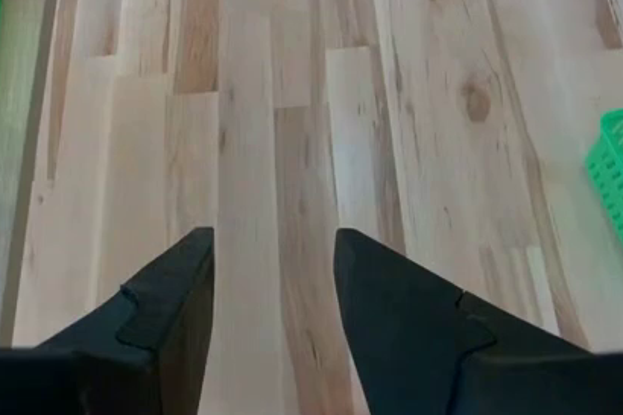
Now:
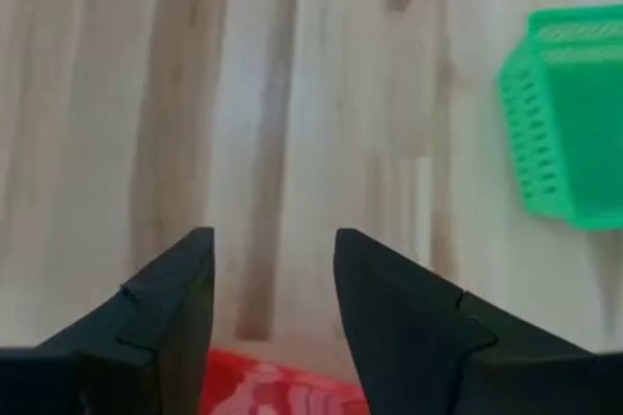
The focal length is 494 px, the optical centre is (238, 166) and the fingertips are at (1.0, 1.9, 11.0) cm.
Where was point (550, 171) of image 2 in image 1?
out of view
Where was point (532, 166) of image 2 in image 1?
out of view
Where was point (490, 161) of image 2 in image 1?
[598, 244]
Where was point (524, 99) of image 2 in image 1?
[615, 184]
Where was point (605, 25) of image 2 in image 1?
out of view
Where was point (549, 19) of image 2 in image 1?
[621, 116]
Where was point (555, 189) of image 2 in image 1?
out of view
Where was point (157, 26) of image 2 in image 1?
[279, 168]
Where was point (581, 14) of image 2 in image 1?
out of view
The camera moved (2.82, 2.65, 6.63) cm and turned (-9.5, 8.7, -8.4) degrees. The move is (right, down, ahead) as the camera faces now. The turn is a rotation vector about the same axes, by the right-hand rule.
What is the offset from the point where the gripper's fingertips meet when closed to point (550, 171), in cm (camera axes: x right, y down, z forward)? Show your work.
In image 1: out of view, so can't triangulate
Estimated depth ≈ 25.2 cm
Right of the camera ≈ 16.1 cm
Down from the camera ≈ 0.2 cm
Offset = (right, down, depth) - fingertips = (16.1, 0.2, 25.2) - (1.0, 1.9, 11.0) = (15.1, -1.7, 14.2) cm
Is that point where the fingertips would close? no
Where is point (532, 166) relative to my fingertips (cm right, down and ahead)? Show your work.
In image 1: out of view, so can't triangulate
Estimated depth ≈ 26.9 cm
Right of the camera ≈ 16.2 cm
Down from the camera ≈ 0.0 cm
Offset = (right, down, depth) - fingertips = (16.2, 0.0, 26.9) - (1.0, 1.9, 11.0) = (15.2, -1.9, 15.9) cm
Is that point where the fingertips would close? no
